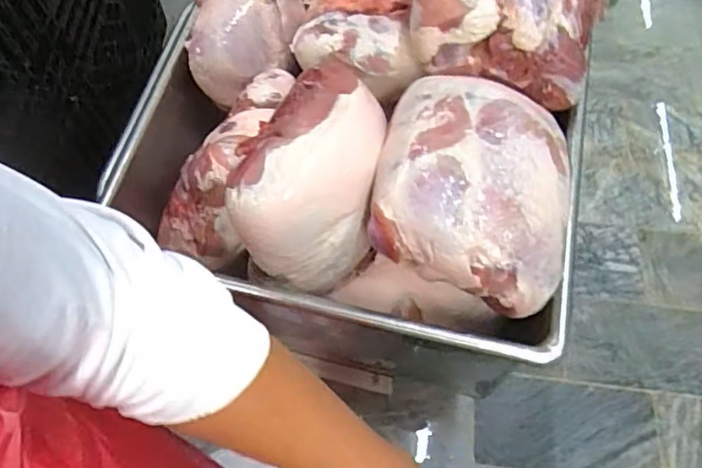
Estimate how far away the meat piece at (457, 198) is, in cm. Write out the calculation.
Edges: (495, 81), (495, 311)
Real size: about 29.7 cm
Size in pixels = 311 - 81 = 230 px
Focal length: about 570 px
Depth = focal length * real size / size in pixels = 570 * 29.7 / 230 = 73.6 cm
